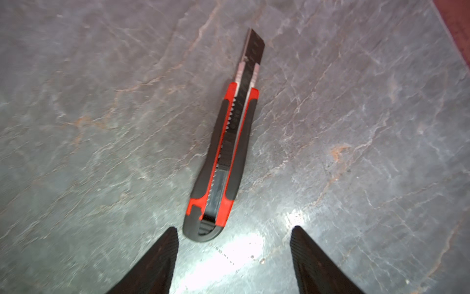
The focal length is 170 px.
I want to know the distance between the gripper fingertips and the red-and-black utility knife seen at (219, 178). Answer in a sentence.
Measured from the fingertips, the red-and-black utility knife is 63 millimeters away.
